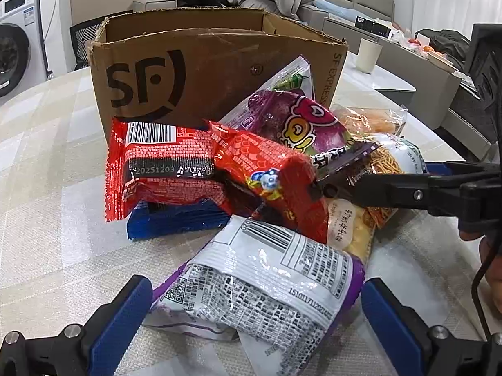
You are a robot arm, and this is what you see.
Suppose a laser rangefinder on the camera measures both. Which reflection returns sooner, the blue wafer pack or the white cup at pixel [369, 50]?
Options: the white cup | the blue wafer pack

the blue wafer pack

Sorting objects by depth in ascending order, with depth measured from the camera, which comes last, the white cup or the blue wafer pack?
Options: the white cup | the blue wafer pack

the white cup

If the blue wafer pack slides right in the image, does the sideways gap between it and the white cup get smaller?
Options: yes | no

yes

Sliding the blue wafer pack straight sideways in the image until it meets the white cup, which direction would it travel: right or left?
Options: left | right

right

